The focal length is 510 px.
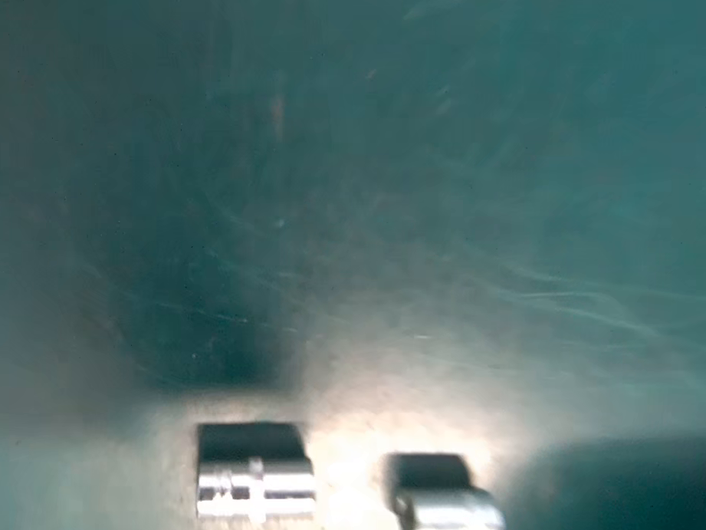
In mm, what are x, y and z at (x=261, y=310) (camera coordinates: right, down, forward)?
(-20, 9, 109)

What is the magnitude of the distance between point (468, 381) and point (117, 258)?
8.2 cm

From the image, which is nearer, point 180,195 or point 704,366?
point 180,195

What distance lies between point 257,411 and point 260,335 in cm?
1.7

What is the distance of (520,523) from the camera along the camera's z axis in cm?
13.9

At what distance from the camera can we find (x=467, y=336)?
122 mm

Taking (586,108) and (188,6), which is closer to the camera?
(188,6)

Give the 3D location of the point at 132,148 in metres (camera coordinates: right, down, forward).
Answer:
(-0.043, -0.021, 0.094)

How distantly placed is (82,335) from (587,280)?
4.32 inches

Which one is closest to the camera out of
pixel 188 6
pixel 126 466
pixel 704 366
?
pixel 188 6

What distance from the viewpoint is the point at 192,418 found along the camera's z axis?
0.111 metres

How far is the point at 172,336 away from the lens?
0.345 ft

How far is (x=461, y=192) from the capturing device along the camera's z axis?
11.3 centimetres

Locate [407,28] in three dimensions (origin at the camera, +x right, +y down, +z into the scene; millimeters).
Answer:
(9, -42, 101)

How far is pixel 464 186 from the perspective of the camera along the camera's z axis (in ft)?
0.369

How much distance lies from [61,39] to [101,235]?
3.5cm

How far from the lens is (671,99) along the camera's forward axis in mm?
118

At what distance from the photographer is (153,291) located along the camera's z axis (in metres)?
0.102

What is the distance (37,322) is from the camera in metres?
0.097

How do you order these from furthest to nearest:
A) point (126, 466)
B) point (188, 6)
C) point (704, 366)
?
point (704, 366), point (126, 466), point (188, 6)

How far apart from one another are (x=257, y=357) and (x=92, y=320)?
3.6 centimetres

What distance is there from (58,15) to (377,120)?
6.3 centimetres

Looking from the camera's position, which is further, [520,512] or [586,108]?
[520,512]
